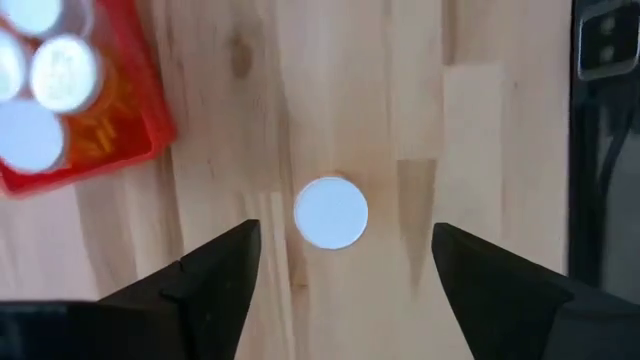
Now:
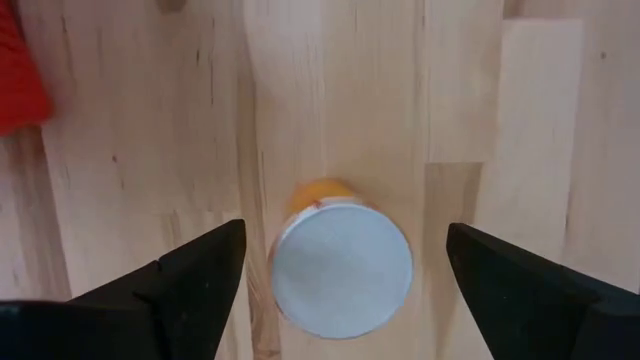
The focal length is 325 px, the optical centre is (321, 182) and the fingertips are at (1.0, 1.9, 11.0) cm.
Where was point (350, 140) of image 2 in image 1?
[347, 146]
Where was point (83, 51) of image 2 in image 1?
[193, 103]
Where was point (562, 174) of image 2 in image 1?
[495, 169]
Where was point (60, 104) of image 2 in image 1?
[180, 133]
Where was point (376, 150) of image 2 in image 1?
[364, 152]
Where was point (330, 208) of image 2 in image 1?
[322, 180]
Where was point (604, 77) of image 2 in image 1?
[519, 100]
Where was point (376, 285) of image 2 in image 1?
[349, 220]
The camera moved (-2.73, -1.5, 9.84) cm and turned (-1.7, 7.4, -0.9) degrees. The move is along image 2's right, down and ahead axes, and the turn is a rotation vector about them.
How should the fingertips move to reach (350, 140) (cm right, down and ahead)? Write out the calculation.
Same point in image 1: (347, 146)
Lens distortion: small
Without the rotation = (347, 146) rotated by (1.7, -7.4, 0.9) degrees = (306, 136)
Parallax in x = 306 - 350 = -44 px
Pixels from centre = 306 - 321 = -15 px
Depth = (focal length * move right - pixels from centre * move ahead) / parallax = (325 * (-2.73) - (-15) * 9.84) / (-44) = (-887.25 - (-147.6)) / (-44) = -739.65 / (-44) = 16.8 cm
Right of the camera = (x - centre x) * depth / focal length = (350 - 321) * 16.8 / 325 = 1.5 cm
Down from the camera = (y - centre y) * depth / focal length = (140 - 182) * 16.8 / 325 = -2.2 cm
From the fingertips = (right, down, depth) - fingertips = (1.5, -2.2, 16.8) - (1.0, 1.9, 11.0) = (0.5, -4.1, 5.8) cm
Between the fingers? no
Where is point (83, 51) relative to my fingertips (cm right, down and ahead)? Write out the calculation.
Same point in image 1: (193, 103)
Lens distortion: small
Without the rotation = (193, 103) rotated by (1.7, -7.4, 0.9) degrees = (142, 85)
Parallax in x = 142 - 83 = 59 px
Pixels from centre = 142 - 321 = -179 px
Depth = (focal length * move right - pixels from centre * move ahead) / parallax = (325 * (-2.73) - (-179) * 9.84) / 59 = (-887.25 - (-1761.36)) / 59 = 874.11 / 59 = 14.8 cm
Right of the camera ~ -11.0 cm
Down from the camera ~ -6.1 cm
From the fingertips = (right, down, depth) - fingertips = (-11.0, -6.1, 14.8) - (1.0, 1.9, 11.0) = (-12.0, -8.0, 3.8) cm
Between the fingers? no
